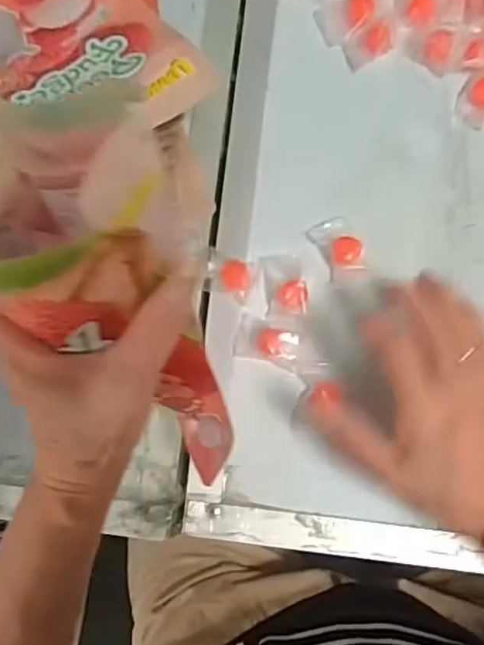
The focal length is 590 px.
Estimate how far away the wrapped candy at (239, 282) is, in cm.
42.3
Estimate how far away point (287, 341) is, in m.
0.411
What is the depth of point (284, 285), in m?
0.412
